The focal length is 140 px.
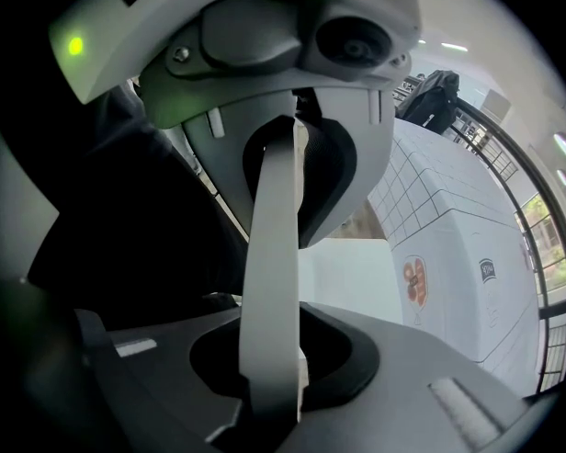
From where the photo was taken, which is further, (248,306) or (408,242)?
(408,242)

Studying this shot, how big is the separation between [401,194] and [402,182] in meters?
0.036

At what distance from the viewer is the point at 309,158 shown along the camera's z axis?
0.294ft

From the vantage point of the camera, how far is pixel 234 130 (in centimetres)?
4.9

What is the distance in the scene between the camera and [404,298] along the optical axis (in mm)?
291

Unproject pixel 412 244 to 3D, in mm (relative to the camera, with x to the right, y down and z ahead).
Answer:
(348, 47, 289)

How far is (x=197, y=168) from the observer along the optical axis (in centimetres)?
133.7

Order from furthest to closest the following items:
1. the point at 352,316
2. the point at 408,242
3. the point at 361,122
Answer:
the point at 408,242 → the point at 352,316 → the point at 361,122

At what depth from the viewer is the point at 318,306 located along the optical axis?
0.093 m

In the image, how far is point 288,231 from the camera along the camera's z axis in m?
0.060

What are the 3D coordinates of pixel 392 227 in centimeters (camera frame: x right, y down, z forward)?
(36.0, 0.1, 38.2)

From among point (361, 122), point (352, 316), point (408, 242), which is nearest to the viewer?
point (361, 122)

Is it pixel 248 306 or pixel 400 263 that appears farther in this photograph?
pixel 400 263

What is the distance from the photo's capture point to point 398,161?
323 mm

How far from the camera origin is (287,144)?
0.087 meters

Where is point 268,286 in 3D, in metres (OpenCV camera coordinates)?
(-0.005, 0.023, 0.050)

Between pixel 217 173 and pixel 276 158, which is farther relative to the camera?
pixel 276 158

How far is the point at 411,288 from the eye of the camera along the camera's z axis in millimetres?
273

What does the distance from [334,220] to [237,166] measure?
65 millimetres

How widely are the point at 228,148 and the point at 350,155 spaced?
2.18 inches

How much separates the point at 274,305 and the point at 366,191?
0.074 m

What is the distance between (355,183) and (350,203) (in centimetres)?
1.4
